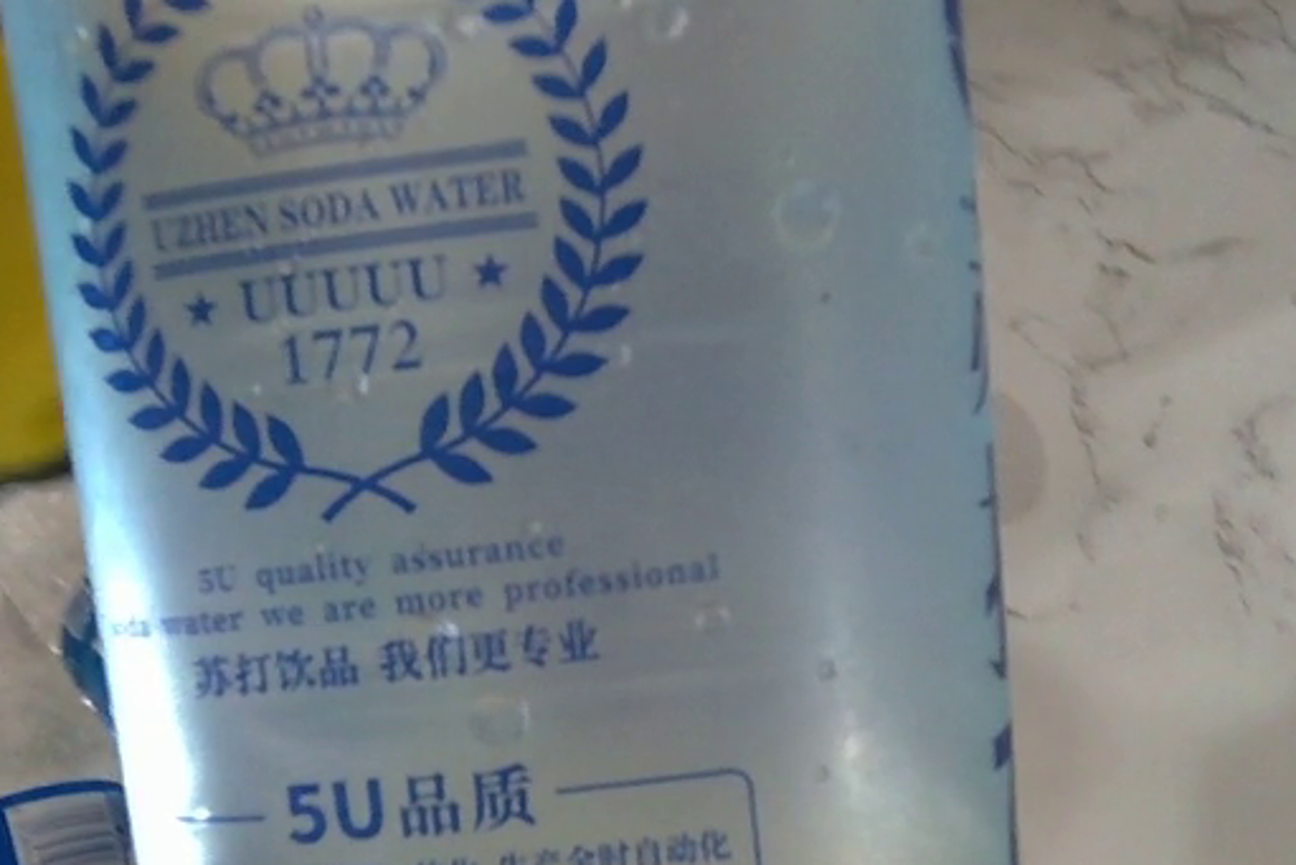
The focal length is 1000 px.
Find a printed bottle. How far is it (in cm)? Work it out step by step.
Location: (533, 518)
Endpoints: (90, 570), (998, 510)
Span in pixels = sqrt((998 - 90)^2 + (570 - 510)^2) = 910 px
Physical span: about 5.2 cm
Depth = focal length * physical span / span in pixels = 1000 * 5.2 / 910 = 5.7 cm
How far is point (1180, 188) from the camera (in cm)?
23.6
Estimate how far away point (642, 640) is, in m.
0.05
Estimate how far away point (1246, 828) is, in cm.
19.1
